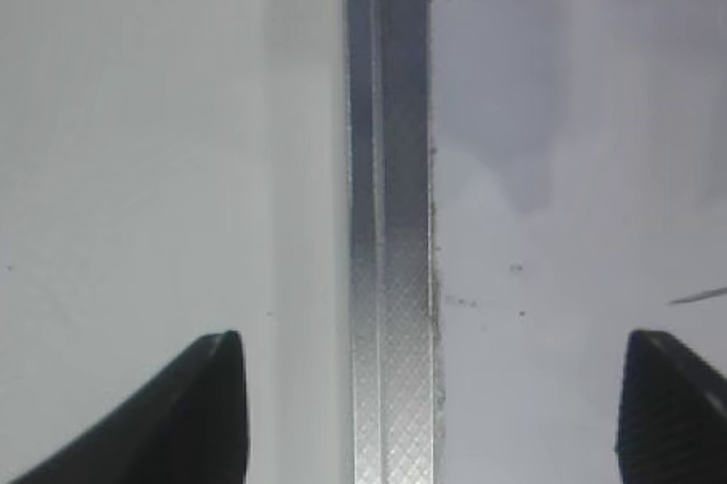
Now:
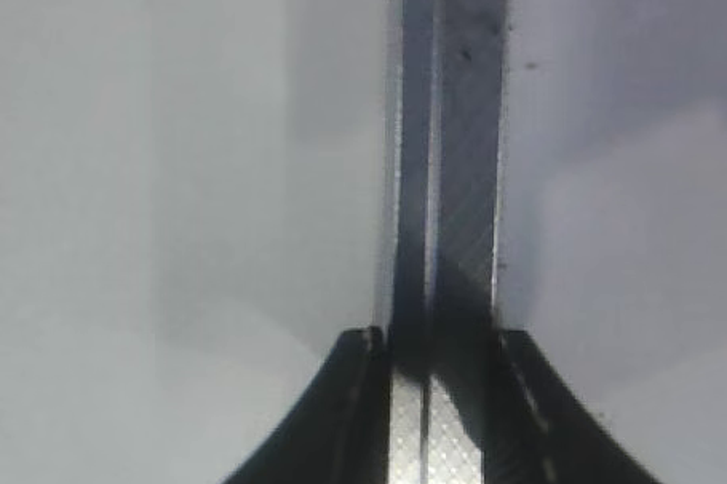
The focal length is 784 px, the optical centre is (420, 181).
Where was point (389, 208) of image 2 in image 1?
[346, 112]
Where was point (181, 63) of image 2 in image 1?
[185, 6]
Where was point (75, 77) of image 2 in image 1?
[107, 19]
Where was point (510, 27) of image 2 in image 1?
out of view
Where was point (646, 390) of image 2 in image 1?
[553, 250]
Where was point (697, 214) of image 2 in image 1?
[583, 109]
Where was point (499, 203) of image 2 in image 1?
[430, 104]
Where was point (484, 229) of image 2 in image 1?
[419, 124]
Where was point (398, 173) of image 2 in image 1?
[352, 84]
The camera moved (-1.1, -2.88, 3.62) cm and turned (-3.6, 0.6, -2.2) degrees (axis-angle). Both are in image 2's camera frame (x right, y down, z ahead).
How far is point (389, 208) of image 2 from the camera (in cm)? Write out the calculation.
Same point in image 1: (346, 112)
Lens distortion: small
With the camera's turn undone = (346, 112) rotated by (3.6, -0.6, 2.2) degrees = (341, 59)
Parallax in y = 59 - 208 = -149 px
Pixels from centre = 59 - 181 = -122 px
Depth = (focal length × move down - pixels from centre × move ahead) / parallax = (784 × (-2.88) - (-122) × 3.62) / (-149) = (-2257.92 - (-441.64)) / (-149) = -1816.28 / (-149) = 12.2 cm
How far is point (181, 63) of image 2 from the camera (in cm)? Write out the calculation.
Same point in image 1: (185, 6)
Lens distortion: small
With the camera's turn undone = (185, 6) rotated by (3.6, -0.6, 2.2) degrees = (180, -56)
Parallax in y = -56 - 63 = -119 px
Pixels from centre = -56 - 181 = -237 px
Depth = (focal length × move down - pixels from centre × move ahead) / parallax = (784 × (-2.88) - (-237) × 3.62) / (-119) = (-2257.92 - (-857.94)) / (-119) = -1399.98 / (-119) = 11.8 cm
